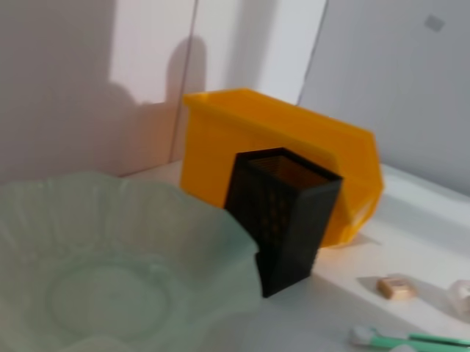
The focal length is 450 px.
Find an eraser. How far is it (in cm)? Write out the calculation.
Pixel: (396, 288)
Opposite edges: (376, 288), (413, 288)
Size in pixels = 413 - 376 = 37 px
True size ≈ 3.5 cm
Depth = focal length × true size / size in pixels = 450 × 3.5 / 37 = 42.6 cm
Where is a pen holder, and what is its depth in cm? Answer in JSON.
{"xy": [287, 213], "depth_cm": 35.9}
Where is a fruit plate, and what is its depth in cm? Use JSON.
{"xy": [111, 219], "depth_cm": 40.4}
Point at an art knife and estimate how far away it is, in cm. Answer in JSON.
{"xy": [418, 338], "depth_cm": 37.2}
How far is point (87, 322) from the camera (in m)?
0.314
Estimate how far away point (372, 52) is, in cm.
84.8
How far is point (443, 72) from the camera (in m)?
0.800
